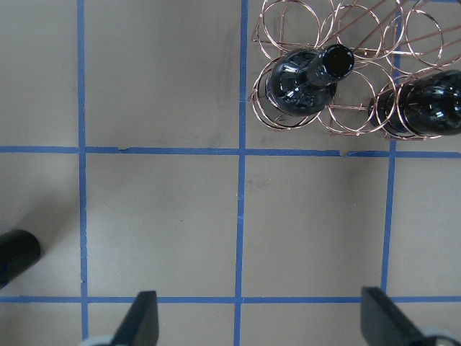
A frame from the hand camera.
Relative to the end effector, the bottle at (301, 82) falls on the right.
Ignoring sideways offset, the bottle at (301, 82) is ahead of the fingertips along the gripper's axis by 18 cm.
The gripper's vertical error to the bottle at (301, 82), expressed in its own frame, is 13 cm up.
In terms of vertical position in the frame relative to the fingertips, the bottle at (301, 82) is further up.
